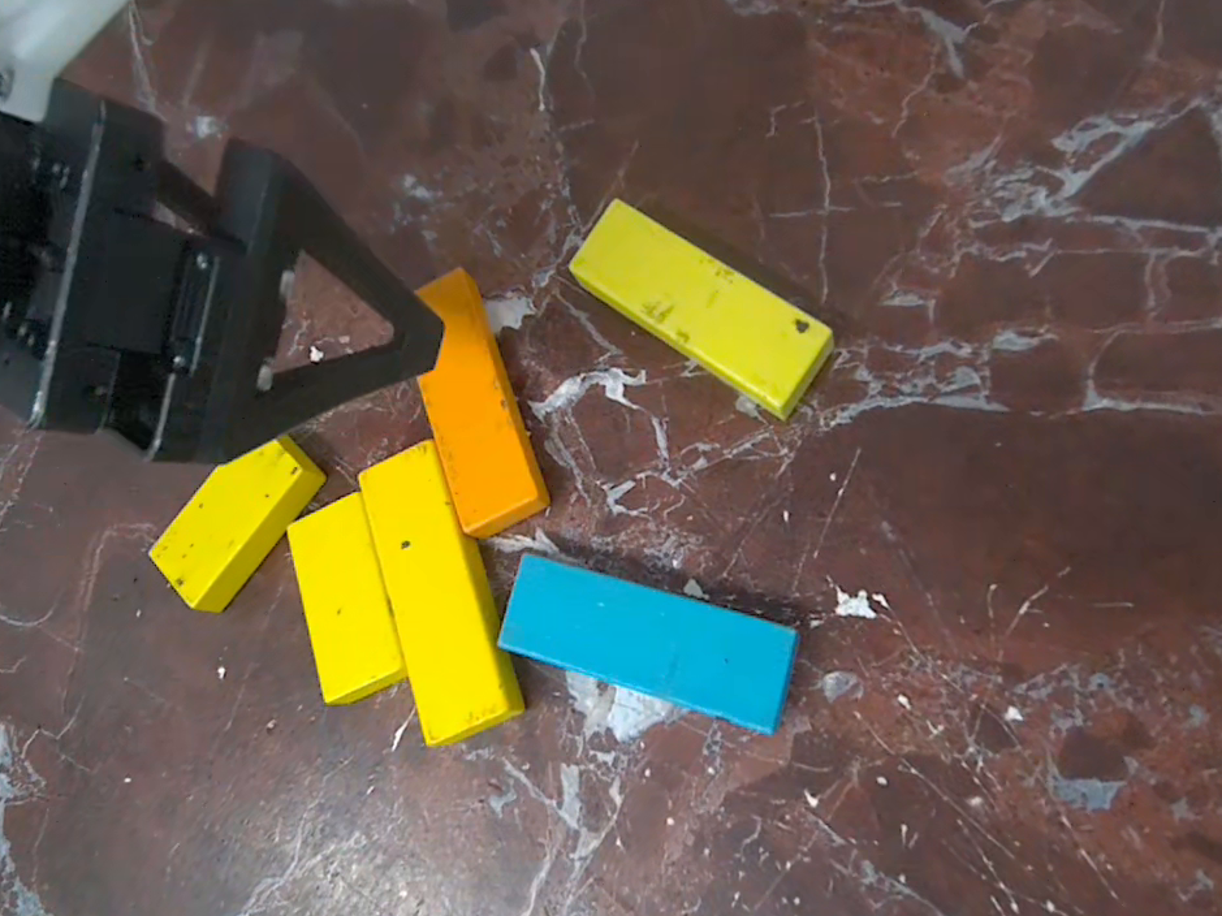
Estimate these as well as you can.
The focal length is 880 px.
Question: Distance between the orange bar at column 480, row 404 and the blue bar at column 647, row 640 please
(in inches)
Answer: Looks like 4 in.

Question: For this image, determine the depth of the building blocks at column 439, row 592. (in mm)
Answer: Depth: 287 mm.

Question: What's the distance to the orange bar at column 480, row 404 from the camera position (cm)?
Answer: I'd say 30 cm.

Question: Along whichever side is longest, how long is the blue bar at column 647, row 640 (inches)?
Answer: close to 4 in

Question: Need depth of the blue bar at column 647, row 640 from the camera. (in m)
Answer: I'd say 0.27 m.

